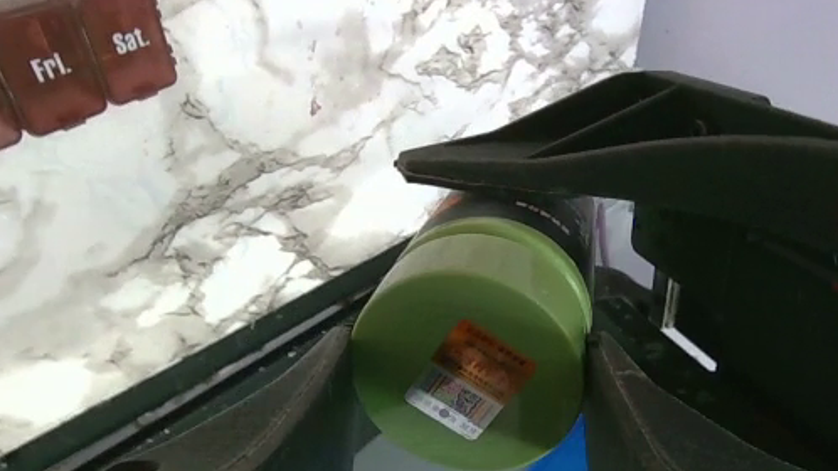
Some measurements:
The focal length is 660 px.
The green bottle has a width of 45 millimeters.
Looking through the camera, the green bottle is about 127 millimeters away.
